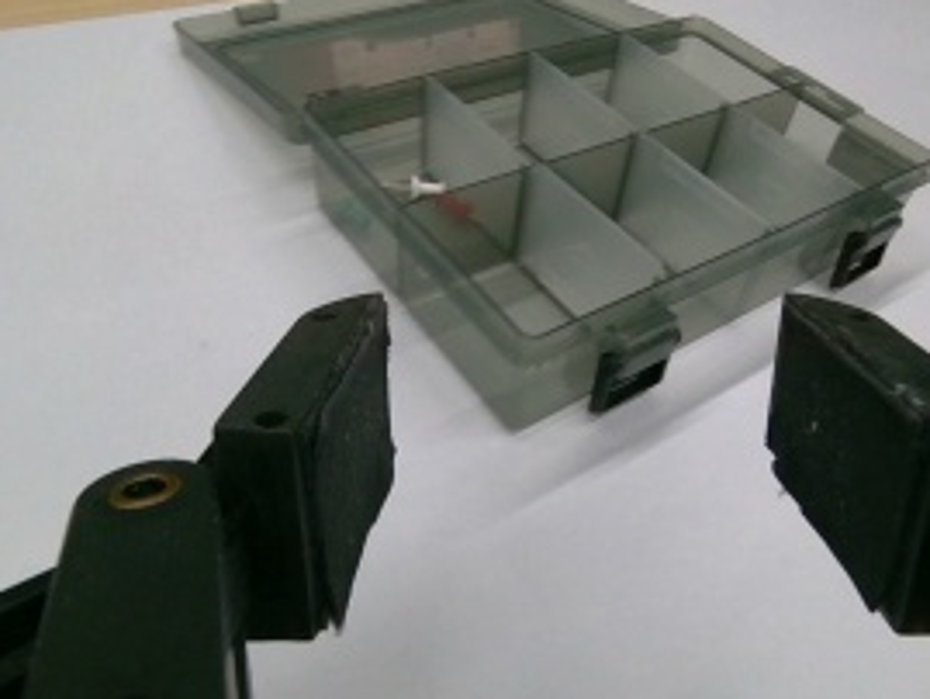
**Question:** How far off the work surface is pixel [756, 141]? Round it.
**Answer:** approximately 0.03m

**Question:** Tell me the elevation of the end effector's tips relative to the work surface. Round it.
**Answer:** approximately 0.09m

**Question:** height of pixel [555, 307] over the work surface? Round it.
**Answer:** approximately 0.00m

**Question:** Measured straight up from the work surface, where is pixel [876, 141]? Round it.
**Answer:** approximately 0.04m

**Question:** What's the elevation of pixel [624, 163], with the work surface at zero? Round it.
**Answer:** approximately 0.03m

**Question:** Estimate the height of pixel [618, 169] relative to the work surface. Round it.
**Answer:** approximately 0.03m

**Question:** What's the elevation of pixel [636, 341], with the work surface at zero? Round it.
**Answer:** approximately 0.03m

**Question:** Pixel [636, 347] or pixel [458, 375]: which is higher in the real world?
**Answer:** pixel [636, 347]

